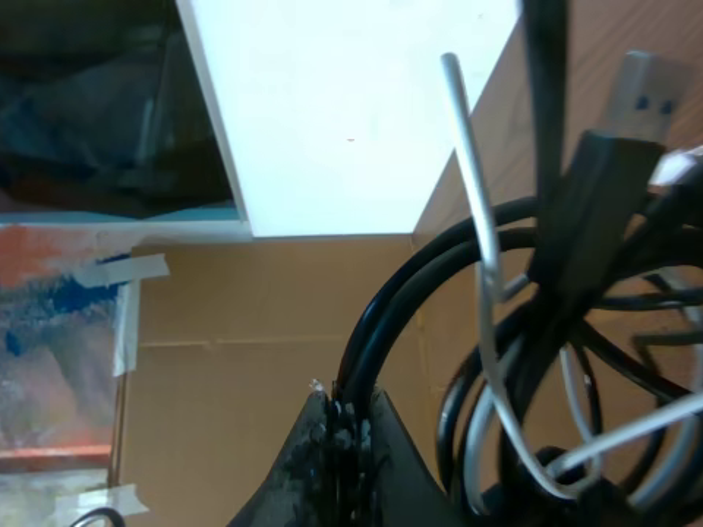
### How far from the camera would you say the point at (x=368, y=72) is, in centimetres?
~58 centimetres

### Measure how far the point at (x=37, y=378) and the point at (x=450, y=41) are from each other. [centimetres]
~94 centimetres

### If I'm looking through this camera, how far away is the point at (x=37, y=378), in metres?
~0.91 metres

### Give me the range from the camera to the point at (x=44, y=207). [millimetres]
~997 millimetres

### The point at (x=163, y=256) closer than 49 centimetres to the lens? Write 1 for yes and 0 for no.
0

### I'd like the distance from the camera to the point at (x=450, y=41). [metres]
~0.54 metres

